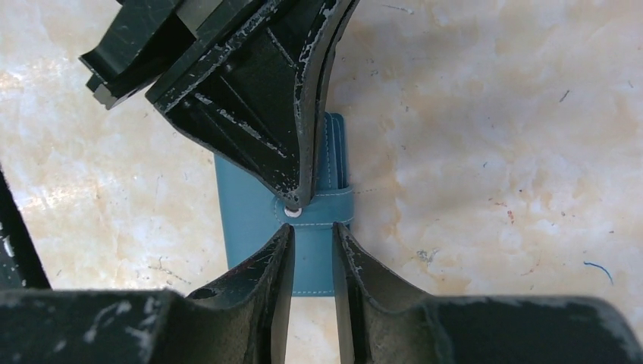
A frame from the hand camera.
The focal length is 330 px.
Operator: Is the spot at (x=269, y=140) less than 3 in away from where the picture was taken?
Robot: no
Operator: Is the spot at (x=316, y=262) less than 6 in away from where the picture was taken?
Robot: no
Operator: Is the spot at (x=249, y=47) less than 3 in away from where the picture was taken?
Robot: no
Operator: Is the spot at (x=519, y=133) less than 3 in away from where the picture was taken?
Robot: no
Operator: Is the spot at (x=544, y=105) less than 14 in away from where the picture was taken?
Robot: yes
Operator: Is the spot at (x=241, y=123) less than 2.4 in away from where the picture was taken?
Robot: no
